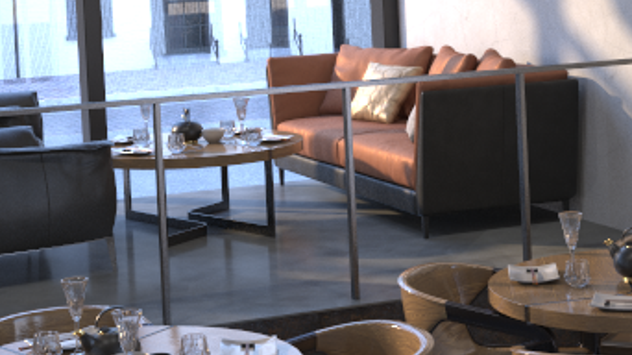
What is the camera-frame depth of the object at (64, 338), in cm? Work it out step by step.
Opposite edges: (19, 330), (96, 339)
Real size across the line of sight ≈ 23.4 cm
Size in the image = √((96 - 19)² + (339 - 330)²) = 78 px
Focal length ≈ 1640 px
Depth = focal length × real size / size in the image = 1640 × 23.4 / 78 = 492.0 cm
